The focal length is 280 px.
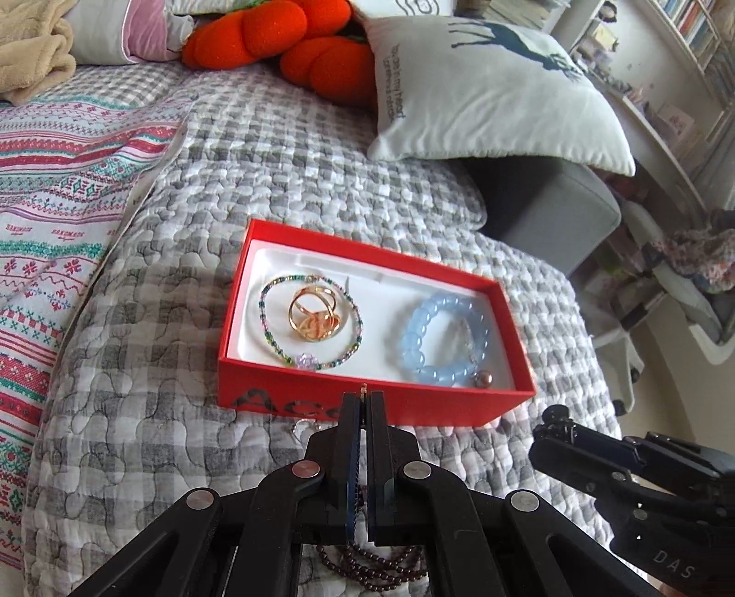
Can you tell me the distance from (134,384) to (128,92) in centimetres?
55.9

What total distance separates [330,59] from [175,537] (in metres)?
0.638

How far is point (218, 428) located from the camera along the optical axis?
16.2 cm

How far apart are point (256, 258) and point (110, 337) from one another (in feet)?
0.355

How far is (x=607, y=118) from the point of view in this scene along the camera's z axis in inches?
13.65

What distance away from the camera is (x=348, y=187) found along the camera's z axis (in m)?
0.353

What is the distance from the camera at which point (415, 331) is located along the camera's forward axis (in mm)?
202

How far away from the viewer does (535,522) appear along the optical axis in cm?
5.6

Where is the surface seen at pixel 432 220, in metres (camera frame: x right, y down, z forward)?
(0.073, -0.102, 0.379)

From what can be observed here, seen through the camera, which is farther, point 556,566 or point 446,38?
point 446,38

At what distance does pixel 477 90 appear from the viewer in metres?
0.360

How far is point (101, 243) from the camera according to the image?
0.226 meters

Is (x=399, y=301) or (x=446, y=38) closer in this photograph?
(x=399, y=301)

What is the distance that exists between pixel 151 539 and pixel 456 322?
207 mm

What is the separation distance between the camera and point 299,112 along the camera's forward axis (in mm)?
457

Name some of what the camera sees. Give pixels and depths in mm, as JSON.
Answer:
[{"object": "box", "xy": [436, 407], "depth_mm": 184}]

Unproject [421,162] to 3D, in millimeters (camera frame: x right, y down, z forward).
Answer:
(81, -224, 482)

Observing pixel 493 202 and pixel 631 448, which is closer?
pixel 631 448
